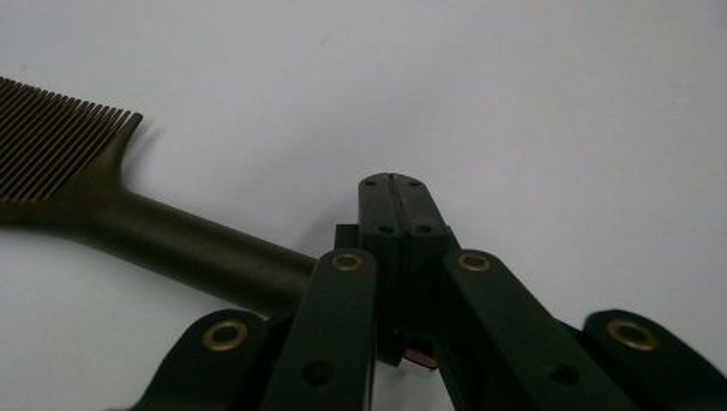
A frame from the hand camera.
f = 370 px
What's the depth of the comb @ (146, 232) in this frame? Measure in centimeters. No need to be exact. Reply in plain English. That's 9 cm.
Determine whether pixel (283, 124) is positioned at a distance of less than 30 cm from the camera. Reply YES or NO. YES.
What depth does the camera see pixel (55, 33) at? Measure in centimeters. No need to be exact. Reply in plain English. Pixel (55, 33) sits about 14 cm away.
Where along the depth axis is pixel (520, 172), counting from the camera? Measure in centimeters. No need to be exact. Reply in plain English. Around 13 cm.
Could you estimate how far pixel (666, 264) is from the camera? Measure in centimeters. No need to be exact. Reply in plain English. Depth: 12 cm.
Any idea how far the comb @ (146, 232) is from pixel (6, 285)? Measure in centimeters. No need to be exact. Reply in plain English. That's roughly 5 cm.
